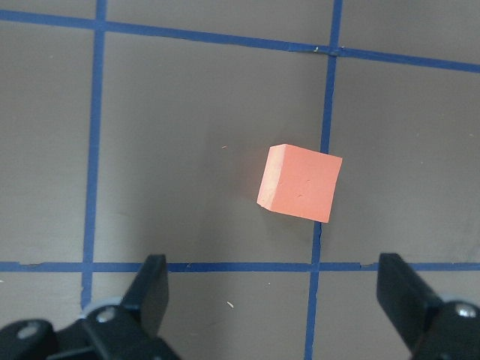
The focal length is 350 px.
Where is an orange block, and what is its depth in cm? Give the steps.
Location: (297, 187)
Edge pixels: (291, 214), (306, 149)
Span in pixels = sqrt((306 - 291)**2 + (214 - 149)**2) = 67 px
Actual span ~ 6.1 cm
Depth = focal length * actual span / span in pixels = 350 * 6.1 / 67 = 31.9 cm
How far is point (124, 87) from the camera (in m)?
0.351
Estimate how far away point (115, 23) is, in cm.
34.5
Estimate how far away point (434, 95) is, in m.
0.403
